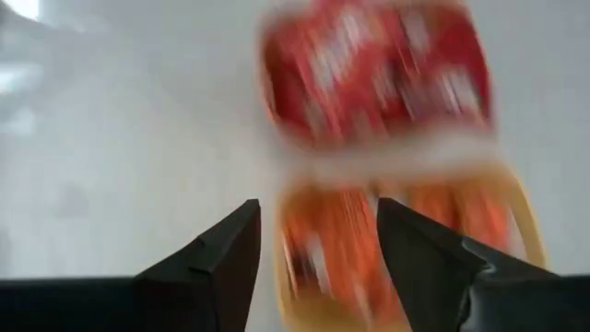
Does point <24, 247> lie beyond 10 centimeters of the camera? Yes
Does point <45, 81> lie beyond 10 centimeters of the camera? Yes
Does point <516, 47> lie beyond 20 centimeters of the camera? Yes
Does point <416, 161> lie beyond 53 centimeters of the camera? No
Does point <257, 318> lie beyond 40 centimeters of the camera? No
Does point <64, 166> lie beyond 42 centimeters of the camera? No
